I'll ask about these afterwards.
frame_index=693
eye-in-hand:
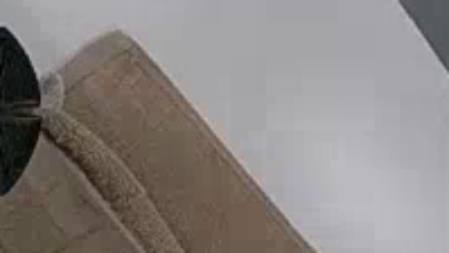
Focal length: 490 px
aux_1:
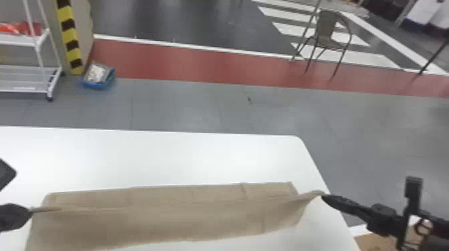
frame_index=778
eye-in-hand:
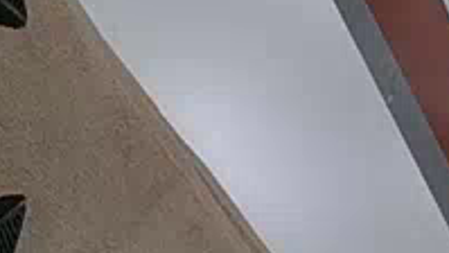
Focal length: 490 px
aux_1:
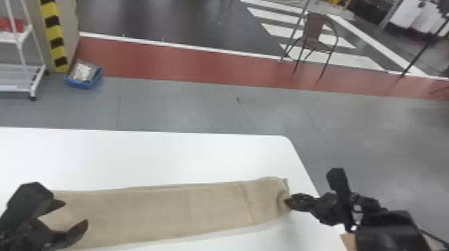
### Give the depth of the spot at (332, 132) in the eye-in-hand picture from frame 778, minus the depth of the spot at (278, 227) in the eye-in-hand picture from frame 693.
8.5 cm

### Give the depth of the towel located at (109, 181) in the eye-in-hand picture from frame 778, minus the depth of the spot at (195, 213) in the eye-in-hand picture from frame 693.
-6.0 cm

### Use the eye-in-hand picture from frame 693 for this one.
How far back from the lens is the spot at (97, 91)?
~33.5 cm

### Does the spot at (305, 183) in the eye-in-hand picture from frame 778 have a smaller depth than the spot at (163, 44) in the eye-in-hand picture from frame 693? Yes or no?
no

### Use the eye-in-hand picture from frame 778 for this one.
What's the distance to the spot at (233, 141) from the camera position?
~37.0 cm

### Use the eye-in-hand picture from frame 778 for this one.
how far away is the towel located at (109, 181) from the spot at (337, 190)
~23.8 cm

